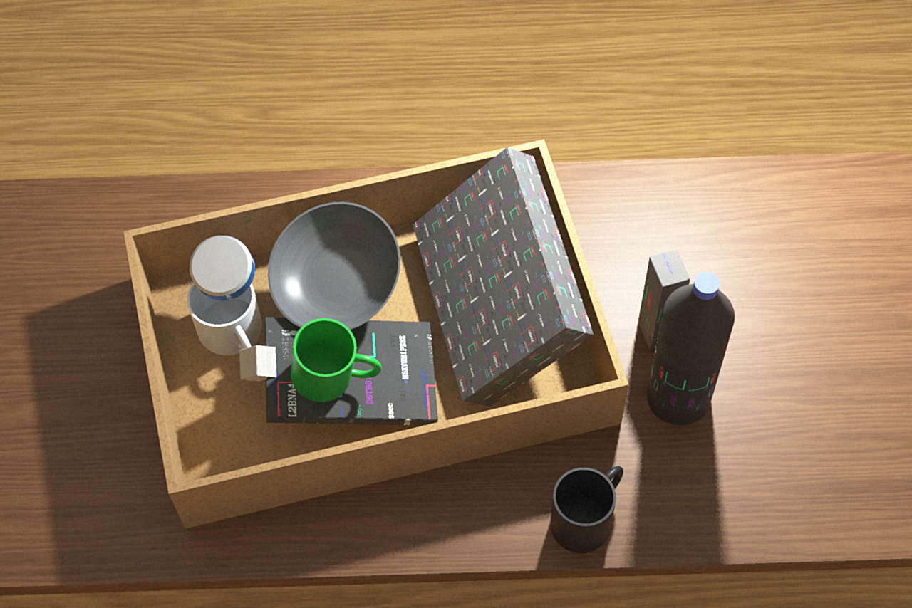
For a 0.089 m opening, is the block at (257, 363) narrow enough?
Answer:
yes
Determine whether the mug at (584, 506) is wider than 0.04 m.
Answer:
yes
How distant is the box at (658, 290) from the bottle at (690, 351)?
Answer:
~0.14 m
